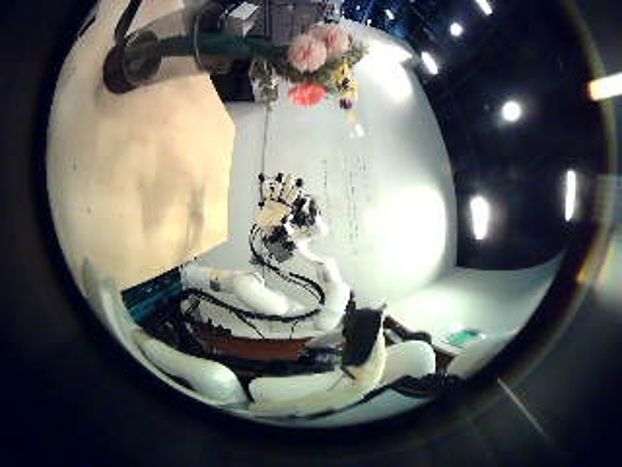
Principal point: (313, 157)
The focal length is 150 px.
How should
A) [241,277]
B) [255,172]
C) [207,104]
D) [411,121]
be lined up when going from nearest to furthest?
1. [241,277]
2. [207,104]
3. [255,172]
4. [411,121]

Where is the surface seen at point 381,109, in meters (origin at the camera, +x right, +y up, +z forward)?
(0.979, 0.684, 1.928)

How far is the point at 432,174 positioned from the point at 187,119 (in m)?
2.66

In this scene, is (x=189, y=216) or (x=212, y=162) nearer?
(x=189, y=216)

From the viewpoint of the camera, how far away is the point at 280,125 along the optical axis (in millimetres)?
1558

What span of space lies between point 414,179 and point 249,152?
2.03 meters

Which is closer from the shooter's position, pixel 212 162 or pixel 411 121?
pixel 212 162

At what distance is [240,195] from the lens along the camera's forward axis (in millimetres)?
1251

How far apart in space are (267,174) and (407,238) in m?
1.76

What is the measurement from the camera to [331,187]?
4.786 feet

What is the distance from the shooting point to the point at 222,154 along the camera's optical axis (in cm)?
76.4

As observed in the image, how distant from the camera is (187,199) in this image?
42.2 cm

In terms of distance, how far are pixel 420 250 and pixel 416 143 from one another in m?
1.50

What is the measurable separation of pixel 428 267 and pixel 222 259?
8.177ft

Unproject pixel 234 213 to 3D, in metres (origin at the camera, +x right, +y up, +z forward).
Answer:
(-0.720, -0.502, 1.191)

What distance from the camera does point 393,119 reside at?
6.318 feet

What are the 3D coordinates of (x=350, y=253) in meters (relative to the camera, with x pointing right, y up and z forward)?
(0.373, -0.956, 1.278)

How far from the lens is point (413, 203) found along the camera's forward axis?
1585mm

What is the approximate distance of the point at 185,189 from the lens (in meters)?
0.41

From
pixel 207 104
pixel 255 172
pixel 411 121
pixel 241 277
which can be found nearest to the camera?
pixel 241 277

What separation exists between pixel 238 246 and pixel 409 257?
1905 mm

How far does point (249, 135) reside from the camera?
1455mm

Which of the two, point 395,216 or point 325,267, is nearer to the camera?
point 325,267
